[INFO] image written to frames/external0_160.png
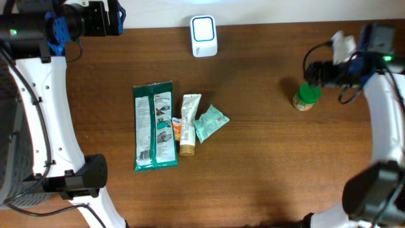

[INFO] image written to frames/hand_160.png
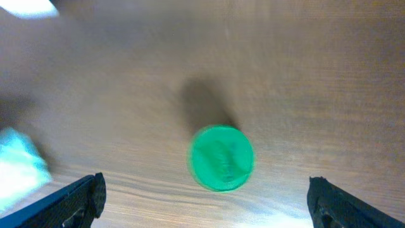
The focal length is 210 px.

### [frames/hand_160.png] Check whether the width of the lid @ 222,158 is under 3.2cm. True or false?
false

